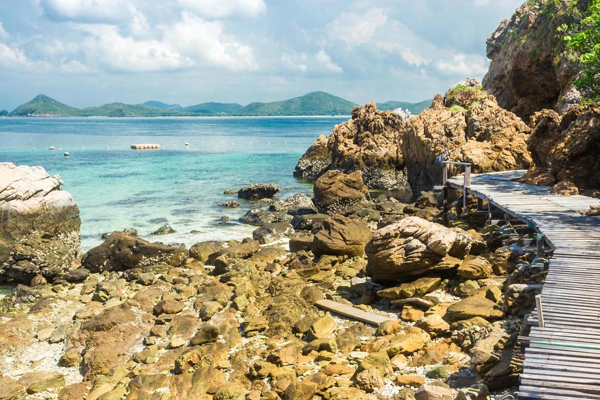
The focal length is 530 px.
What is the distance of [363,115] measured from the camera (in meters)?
54.0

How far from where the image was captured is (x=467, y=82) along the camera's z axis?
181 feet

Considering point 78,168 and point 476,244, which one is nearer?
point 476,244

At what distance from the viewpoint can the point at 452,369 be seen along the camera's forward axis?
11062mm

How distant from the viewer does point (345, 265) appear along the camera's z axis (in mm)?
19888

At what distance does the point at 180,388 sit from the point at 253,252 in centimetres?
1160

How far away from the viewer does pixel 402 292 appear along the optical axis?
50.8ft

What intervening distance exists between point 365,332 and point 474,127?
22.8 m

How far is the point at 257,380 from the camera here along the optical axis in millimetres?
11454

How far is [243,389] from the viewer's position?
10.8 metres

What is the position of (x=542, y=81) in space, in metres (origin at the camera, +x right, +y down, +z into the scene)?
(18.29, -8.94, 40.50)

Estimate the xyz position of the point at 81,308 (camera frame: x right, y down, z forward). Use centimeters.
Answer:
(-733, 364, 1759)

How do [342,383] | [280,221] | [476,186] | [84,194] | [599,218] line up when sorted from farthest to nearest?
[84,194] > [280,221] > [476,186] > [599,218] > [342,383]

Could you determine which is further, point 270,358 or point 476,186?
point 476,186

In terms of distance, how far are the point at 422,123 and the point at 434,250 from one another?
2282cm

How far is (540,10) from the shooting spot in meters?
40.7

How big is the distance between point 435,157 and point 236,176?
1108 inches

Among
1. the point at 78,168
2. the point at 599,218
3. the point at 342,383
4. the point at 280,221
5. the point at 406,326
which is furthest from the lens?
the point at 78,168

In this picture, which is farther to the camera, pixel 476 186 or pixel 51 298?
pixel 476 186

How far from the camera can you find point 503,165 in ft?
95.0

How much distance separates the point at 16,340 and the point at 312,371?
869cm

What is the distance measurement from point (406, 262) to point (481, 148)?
643 inches

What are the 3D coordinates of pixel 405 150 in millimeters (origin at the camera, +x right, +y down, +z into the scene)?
(8070, -3787, 40639)
